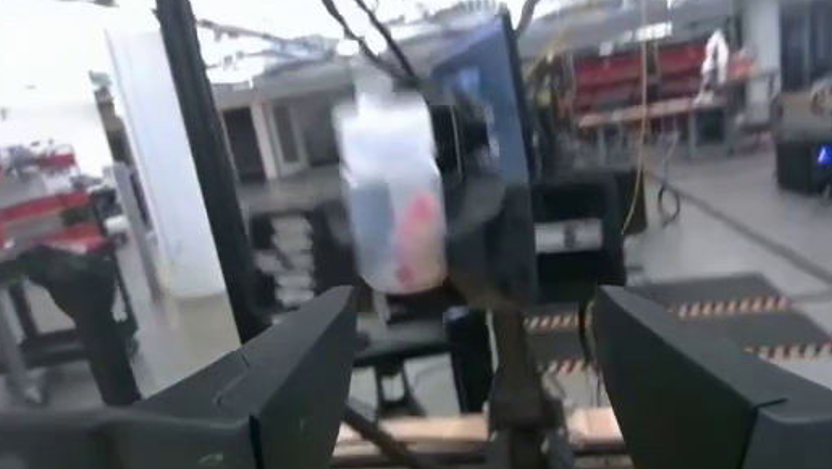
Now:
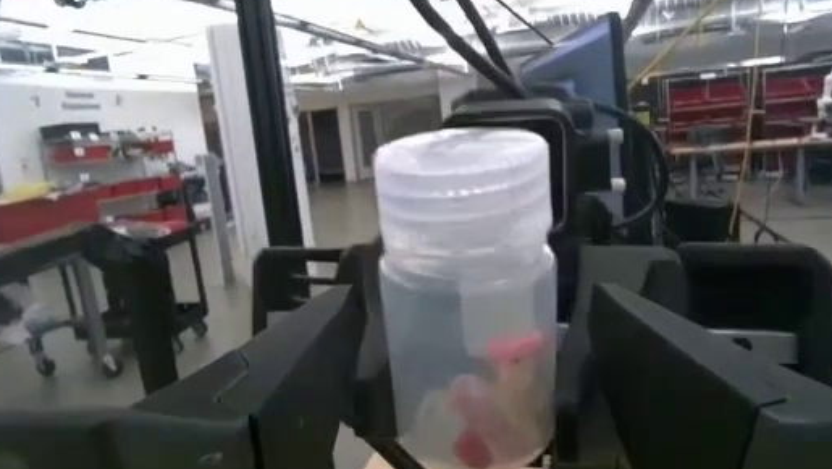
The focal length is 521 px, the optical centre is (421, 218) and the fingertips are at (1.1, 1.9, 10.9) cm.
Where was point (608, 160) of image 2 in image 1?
[487, 137]
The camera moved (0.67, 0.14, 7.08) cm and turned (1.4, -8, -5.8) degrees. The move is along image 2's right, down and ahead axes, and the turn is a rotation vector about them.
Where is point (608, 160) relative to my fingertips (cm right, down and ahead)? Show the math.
In image 1: (487, 137)
Lens distortion: small
Corrected for the turn = (487, 137) rotated by (-1.4, 8, 5.8) degrees = (570, 159)
Shift in x = 570 - 608 = -38 px
Pixels from centre = 570 - 421 = 149 px
Depth = (focal length × move right - pixels from centre × move ahead) / shift = (521 × 0.67 - 149 × 7.08) / (-38) = (349.07 - 1054.92) / (-38) = -705.85 / (-38) = 18.6 cm
Right of the camera = (x - centre x) × depth / focal length = (608 - 421) × 18.6 / 521 = 6.7 cm
Down from the camera = (y - centre y) × depth / focal length = (160 - 218) × 18.6 / 521 = -2.1 cm
From the fingertips = (right, down, depth) - fingertips = (6.7, -2.1, 18.6) - (1.1, 1.9, 10.9) = (5.6, -4.0, 7.7) cm
Between the fingers? no
